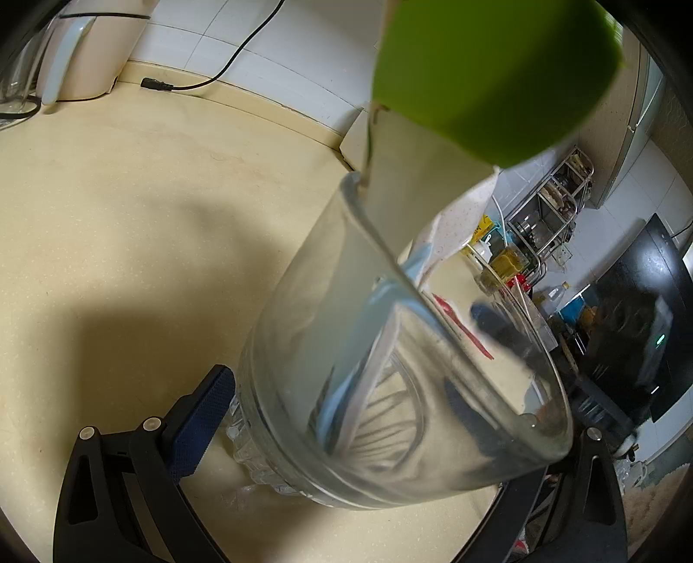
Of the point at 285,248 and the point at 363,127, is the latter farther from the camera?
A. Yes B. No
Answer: A
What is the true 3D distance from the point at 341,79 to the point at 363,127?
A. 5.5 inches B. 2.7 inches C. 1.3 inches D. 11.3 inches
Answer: A
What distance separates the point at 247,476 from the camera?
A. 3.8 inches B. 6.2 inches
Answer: A
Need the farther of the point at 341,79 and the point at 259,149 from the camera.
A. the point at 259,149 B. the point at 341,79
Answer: B
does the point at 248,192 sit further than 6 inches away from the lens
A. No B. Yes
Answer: B
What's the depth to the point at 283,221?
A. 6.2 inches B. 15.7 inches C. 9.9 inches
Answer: C
